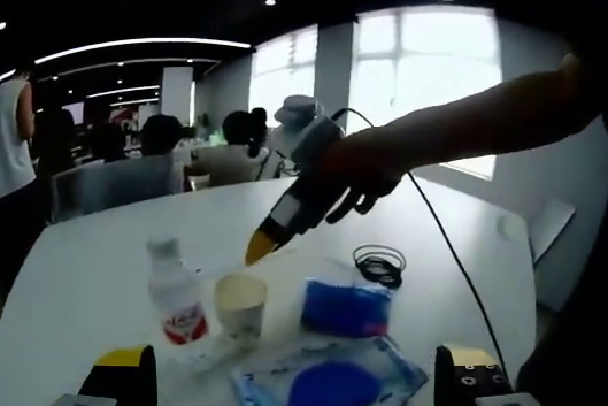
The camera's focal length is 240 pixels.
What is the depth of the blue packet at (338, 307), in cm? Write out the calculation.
Physical size: about 13.4 cm
Edges: (302, 303), (389, 314)
Apparent size = sqrt((389 - 302)^2 + (314 - 303)^2) = 88 px
Distance from the camera = focal length * physical size / apparent size = 240 * 13.4 / 88 = 36.5 cm
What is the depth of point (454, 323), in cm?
33.3
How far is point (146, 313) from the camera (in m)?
0.327
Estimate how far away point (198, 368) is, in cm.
25.8
